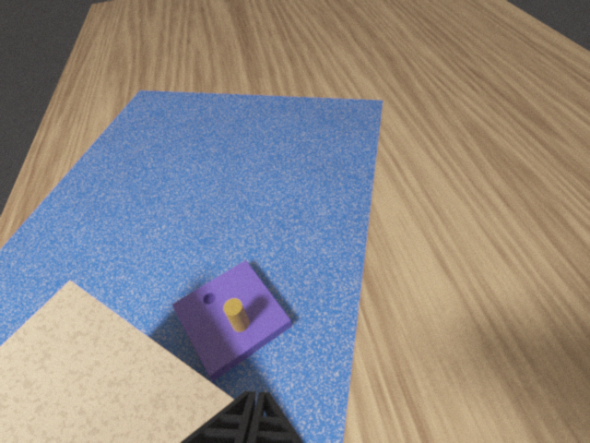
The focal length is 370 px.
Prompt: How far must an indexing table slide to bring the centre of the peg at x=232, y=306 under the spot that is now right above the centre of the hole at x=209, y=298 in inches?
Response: about 1.5 inches

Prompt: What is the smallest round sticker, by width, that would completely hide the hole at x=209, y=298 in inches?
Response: about 0.4 inches

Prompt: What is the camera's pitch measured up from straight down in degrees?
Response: about 40 deg

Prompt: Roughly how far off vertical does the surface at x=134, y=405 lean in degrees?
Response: about 58 deg

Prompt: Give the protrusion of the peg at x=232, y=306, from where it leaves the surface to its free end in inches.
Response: about 1.2 inches

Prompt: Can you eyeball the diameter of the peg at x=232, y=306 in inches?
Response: about 0.6 inches

